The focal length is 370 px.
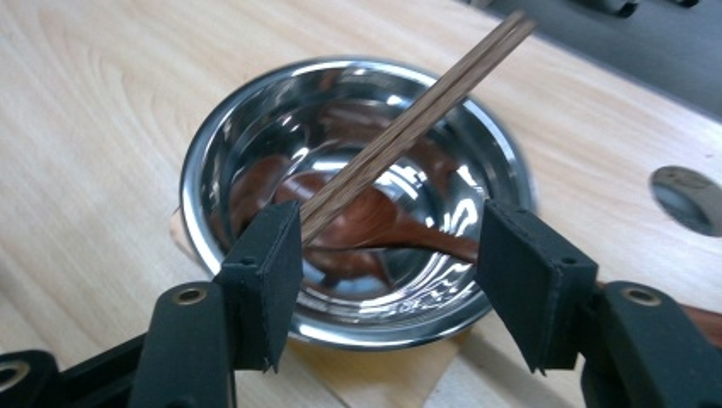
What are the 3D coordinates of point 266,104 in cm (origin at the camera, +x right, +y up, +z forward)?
(-4.2, 4.5, 16.6)

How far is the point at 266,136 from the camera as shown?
17.1 cm

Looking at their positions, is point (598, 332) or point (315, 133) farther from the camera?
point (315, 133)

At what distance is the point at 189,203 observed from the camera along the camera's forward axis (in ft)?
0.421

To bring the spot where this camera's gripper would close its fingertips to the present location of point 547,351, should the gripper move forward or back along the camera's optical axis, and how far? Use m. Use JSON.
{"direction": "back", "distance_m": 0.041}

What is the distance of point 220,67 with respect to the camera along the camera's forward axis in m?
0.242

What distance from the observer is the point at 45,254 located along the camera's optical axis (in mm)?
165

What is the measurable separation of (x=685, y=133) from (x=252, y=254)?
0.301m

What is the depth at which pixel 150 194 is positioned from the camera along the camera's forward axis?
0.611ft

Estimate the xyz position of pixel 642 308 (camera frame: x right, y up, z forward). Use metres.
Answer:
(0.048, -0.018, 0.062)

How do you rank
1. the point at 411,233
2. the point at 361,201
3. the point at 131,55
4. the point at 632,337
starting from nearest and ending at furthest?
the point at 632,337, the point at 411,233, the point at 361,201, the point at 131,55

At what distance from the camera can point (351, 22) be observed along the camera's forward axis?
28.1 centimetres

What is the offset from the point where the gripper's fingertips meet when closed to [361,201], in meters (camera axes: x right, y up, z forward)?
(-0.008, 0.008, 0.058)

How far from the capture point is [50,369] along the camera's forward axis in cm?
5.4

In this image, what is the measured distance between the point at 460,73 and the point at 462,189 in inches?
2.09

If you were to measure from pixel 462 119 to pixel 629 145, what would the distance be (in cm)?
14.2

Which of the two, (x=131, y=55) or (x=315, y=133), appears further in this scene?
(x=131, y=55)

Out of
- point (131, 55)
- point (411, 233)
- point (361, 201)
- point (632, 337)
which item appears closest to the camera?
point (632, 337)

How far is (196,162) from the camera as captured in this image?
13.8cm

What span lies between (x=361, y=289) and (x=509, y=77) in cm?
19.6

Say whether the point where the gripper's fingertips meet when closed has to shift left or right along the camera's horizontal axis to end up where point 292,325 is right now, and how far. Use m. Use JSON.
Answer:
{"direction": "left", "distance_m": 0.029}

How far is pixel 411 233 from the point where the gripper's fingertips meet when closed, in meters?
0.031

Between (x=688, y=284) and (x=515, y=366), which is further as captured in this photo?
(x=688, y=284)

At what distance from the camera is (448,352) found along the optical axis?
0.509 ft

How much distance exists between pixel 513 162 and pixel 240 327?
12.6 centimetres

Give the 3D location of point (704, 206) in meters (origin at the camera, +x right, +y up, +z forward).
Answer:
(0.205, -0.002, 0.219)

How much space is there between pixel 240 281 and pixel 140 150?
0.169 metres
